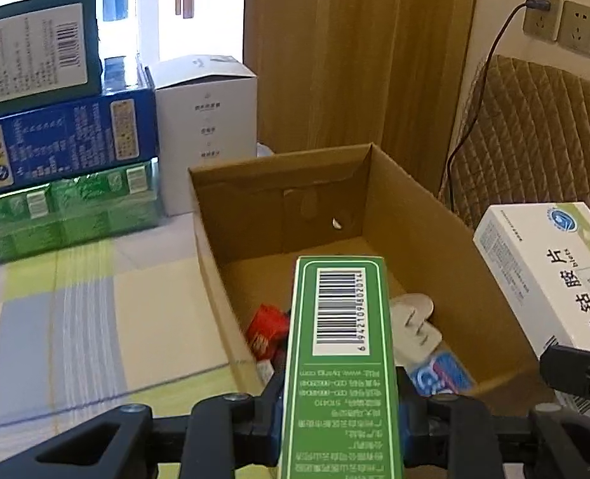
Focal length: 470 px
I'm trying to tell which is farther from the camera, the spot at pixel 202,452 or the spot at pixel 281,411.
The spot at pixel 281,411
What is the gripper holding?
A green box with a barcode.
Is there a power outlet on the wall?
Yes, there is an outlet on the wall at the top right.
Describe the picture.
A gripper holds a green box with a barcode in front of an open cardboard box containing small items, with more boxes stacked on a checked tablecloth to the left and a quilted chair behind on the right.
